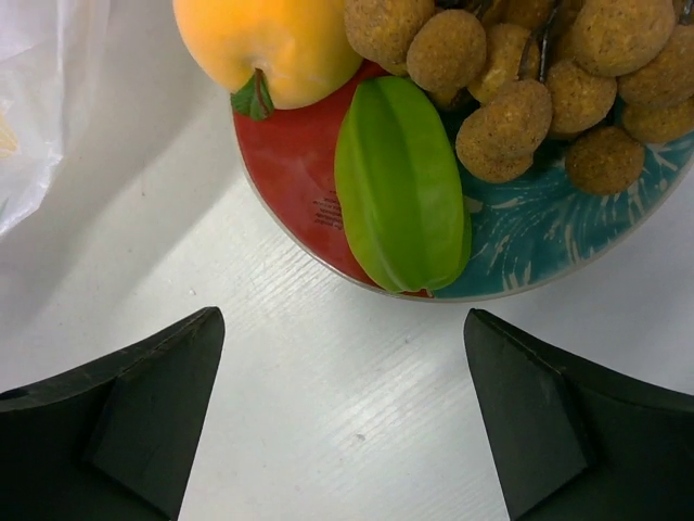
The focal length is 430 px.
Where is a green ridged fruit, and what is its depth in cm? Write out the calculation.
Pixel: (401, 179)
Opposite edges: (372, 78), (422, 289)
Size in pixels = sqrt((422 - 372)^2 + (289 - 78)^2) = 217 px
Actual size: about 8.4 cm
Distance from the camera = focal length * actual size / size in pixels = 430 * 8.4 / 217 = 16.6 cm
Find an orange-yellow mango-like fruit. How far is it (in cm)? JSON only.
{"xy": [271, 42], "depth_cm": 14.2}
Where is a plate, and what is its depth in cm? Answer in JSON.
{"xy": [293, 174], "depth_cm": 20.7}
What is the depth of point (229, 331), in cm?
25.4
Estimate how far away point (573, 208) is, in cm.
18.2
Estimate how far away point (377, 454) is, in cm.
24.0
